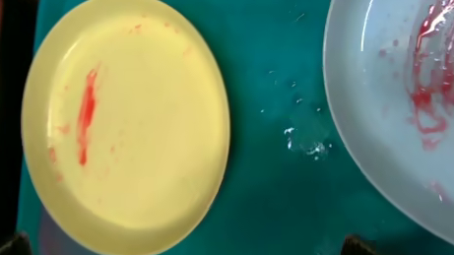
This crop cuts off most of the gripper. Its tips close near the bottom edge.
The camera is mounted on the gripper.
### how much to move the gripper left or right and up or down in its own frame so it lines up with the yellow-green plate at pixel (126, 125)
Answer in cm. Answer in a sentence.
The sideways and vertical offset from the gripper's axis to the yellow-green plate at pixel (126, 125) is 4.5 cm left and 2.5 cm down.

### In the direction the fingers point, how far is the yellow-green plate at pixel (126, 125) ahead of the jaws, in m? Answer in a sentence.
Along the tool axis, the yellow-green plate at pixel (126, 125) sits beyond the tool tip by 0.152 m.

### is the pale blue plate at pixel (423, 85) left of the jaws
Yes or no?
no

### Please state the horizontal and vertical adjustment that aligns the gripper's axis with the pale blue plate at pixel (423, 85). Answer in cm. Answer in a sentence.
The sideways and vertical offset from the gripper's axis to the pale blue plate at pixel (423, 85) is 11.5 cm right and 2.9 cm up.

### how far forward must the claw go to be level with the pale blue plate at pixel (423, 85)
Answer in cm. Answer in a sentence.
Along where the gripper points, the separation between its tips and the pale blue plate at pixel (423, 85) is 7.7 cm.

